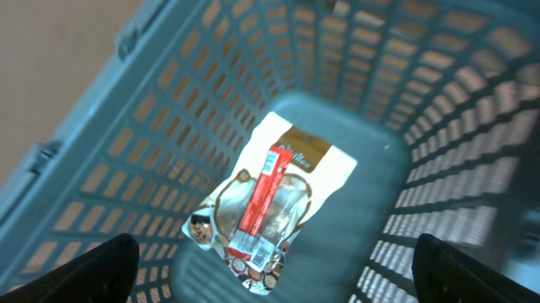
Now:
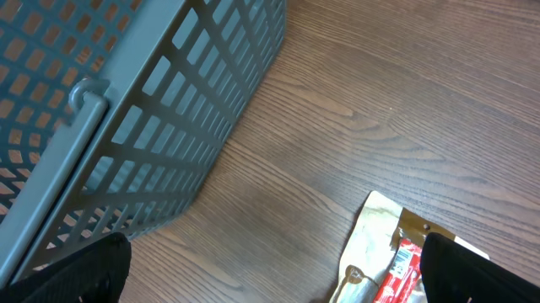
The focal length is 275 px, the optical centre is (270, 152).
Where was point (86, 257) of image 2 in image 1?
on the gripper
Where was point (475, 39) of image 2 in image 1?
out of view
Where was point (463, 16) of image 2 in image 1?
out of view
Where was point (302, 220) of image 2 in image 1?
out of view
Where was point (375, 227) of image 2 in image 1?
out of view
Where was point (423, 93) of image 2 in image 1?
out of view
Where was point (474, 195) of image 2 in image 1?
out of view
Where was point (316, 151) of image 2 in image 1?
hidden
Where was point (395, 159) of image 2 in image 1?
out of view
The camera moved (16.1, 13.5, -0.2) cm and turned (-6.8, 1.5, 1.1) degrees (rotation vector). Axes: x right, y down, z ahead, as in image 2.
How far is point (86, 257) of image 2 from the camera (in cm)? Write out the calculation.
Match in image 1: it moves with the camera, so can't triangulate
Depth: about 7.3 cm
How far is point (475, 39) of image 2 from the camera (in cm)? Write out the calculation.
Match in image 1: out of view, so can't triangulate
Depth: about 37.8 cm
